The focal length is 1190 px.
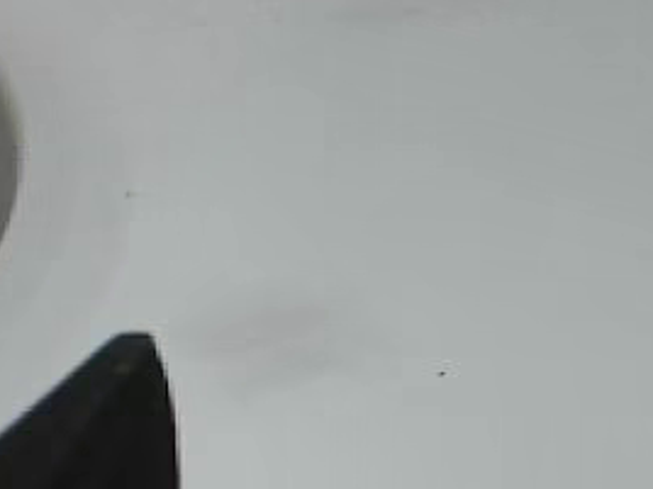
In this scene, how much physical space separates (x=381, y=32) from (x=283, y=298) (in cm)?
12.9

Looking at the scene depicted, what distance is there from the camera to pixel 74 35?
50.0 cm

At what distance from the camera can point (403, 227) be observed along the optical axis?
419mm

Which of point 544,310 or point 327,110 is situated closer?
point 544,310

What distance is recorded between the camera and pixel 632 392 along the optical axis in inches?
14.59

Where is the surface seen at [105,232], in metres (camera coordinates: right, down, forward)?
(-0.077, -0.005, 0.437)

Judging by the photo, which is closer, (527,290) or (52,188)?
(527,290)

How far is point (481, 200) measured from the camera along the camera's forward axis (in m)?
0.422

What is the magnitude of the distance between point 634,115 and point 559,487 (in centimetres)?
15.1

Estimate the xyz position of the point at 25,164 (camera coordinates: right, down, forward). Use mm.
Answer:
(-110, -30, 461)

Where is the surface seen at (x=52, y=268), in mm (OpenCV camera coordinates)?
(-93, 8, 431)

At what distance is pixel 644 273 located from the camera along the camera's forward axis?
394 millimetres

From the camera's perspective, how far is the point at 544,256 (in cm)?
40.4

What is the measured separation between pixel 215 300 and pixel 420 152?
92 mm

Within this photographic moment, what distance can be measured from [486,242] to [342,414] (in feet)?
0.259

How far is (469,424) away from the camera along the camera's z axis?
1.226 feet

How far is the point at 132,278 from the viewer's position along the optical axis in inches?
16.68

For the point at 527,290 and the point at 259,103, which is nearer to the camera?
the point at 527,290

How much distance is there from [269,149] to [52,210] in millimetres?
79

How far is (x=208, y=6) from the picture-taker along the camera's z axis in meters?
0.500

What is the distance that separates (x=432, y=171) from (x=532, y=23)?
0.086 metres
